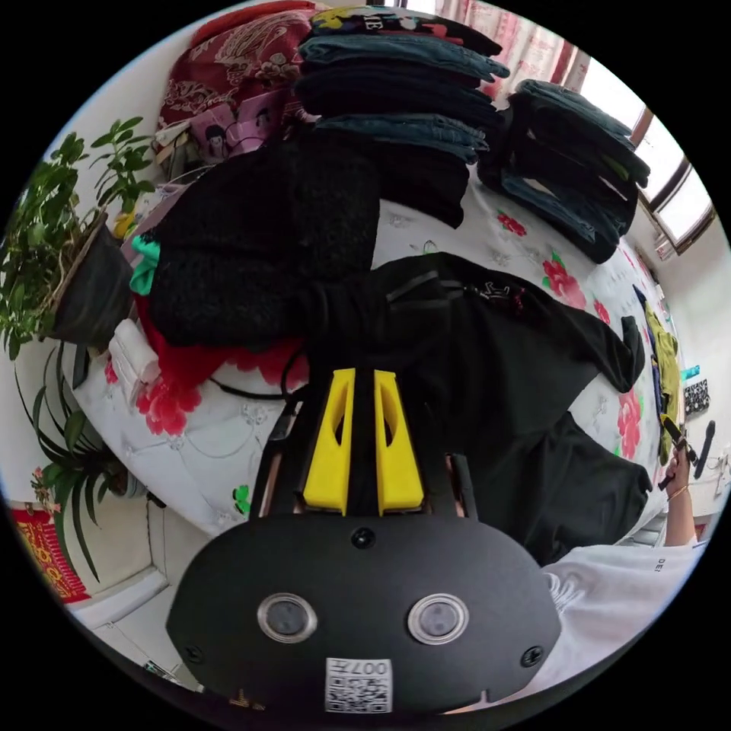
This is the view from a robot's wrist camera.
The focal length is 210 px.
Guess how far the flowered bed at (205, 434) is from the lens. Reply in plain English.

The depth is 0.216 m.

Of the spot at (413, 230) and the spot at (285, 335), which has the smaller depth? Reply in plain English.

The nearer one is the spot at (285, 335).

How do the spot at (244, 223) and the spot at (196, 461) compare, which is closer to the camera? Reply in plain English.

The spot at (244, 223) is closer.

